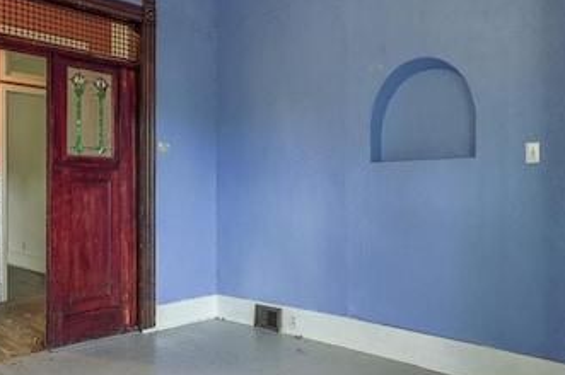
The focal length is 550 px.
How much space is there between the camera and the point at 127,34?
4237mm

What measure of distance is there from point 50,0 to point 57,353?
2457mm

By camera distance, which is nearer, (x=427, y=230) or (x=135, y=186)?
(x=427, y=230)

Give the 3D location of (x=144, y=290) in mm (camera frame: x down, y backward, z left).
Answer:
(806, -4388, 1105)

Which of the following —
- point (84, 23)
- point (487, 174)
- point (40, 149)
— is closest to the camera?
point (487, 174)

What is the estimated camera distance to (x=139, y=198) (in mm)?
4379

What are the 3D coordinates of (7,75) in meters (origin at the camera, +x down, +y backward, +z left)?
(-1.16, -5.42, 2.86)

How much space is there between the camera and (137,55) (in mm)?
4302

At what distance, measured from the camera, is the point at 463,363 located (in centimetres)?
345

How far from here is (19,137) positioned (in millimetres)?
6671

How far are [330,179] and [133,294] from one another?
1810mm

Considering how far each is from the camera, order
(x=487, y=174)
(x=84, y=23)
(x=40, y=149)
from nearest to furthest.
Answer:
(x=487, y=174) < (x=84, y=23) < (x=40, y=149)

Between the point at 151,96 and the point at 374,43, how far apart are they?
1821mm

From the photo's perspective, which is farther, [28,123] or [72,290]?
[28,123]

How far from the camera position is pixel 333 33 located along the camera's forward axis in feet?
13.1

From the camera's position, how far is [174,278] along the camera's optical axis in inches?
182

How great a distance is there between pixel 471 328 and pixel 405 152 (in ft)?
3.91

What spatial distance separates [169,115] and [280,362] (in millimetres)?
2132

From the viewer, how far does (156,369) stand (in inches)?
140

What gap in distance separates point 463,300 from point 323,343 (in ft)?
3.75

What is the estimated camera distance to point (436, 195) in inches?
139

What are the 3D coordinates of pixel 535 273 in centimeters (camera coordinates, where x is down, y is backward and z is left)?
(45, -314, -137)

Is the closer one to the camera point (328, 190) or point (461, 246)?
point (461, 246)
